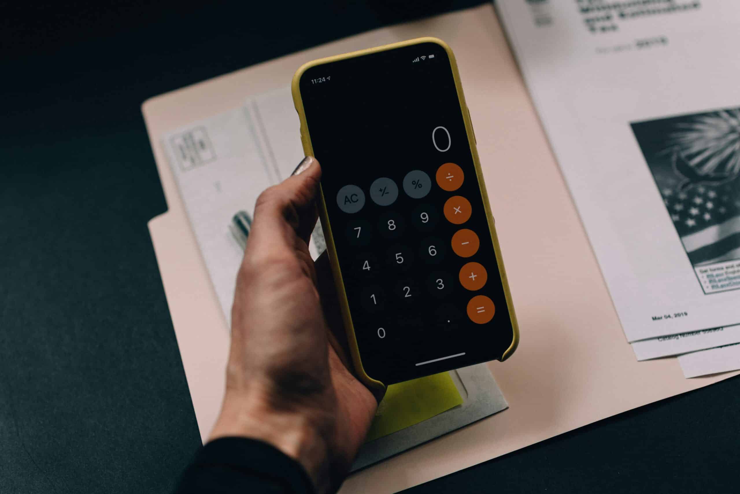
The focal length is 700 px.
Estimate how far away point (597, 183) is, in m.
0.367
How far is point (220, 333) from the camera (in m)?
0.354
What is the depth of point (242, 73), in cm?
40.4
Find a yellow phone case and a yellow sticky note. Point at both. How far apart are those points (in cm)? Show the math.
Yellow phone case: pixel (323, 206), depth ≈ 30.3 cm
Yellow sticky note: pixel (414, 404), depth ≈ 32.9 cm
Gap in the image plane ≈ 10.0 cm
Depth gap = 32.9 - 30.3 = 2.6 cm
Straight-line distance = √(gap in the image plane² + depth gap²) = √(10.0² + 2.6²) = 10.3 cm
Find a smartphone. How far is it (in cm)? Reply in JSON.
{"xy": [405, 212], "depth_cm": 30.8}
